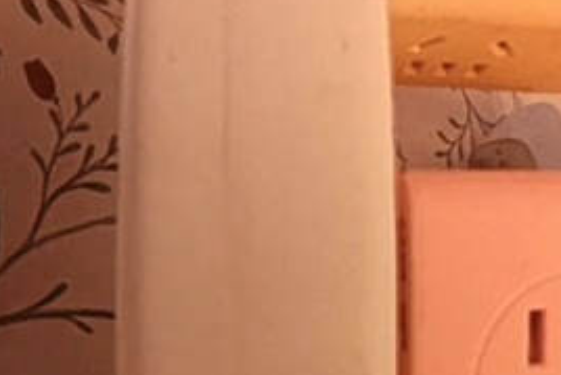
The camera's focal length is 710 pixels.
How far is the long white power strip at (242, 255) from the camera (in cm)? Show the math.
True size ≈ 2.9 cm
Endpoints: (118, 255), (392, 255)
Apparent size = 392 - 118 = 274 px
Depth = focal length · true size / apparent size = 710 · 2.9 / 274 = 7.5 cm
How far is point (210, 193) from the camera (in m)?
0.074
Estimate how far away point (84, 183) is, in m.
0.152
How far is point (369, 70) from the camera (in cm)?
7.6
